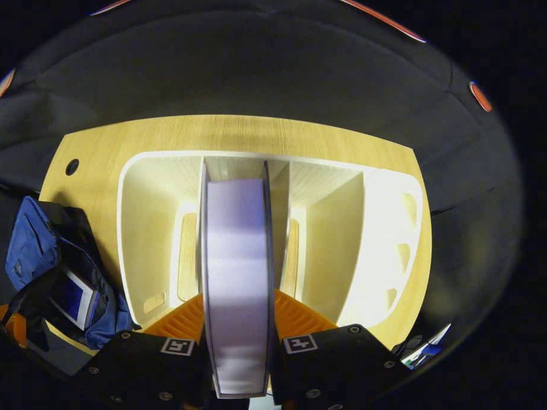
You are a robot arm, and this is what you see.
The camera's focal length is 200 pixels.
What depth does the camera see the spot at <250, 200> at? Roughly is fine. ~12 cm
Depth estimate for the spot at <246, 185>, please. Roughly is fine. ~13 cm
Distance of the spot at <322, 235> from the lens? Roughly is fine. ~27 cm
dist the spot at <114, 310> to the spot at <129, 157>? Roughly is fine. ~37 cm
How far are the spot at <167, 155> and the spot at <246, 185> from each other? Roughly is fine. ~8 cm
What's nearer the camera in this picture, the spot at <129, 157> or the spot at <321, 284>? the spot at <321, 284>
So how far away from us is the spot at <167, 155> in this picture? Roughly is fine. ~14 cm
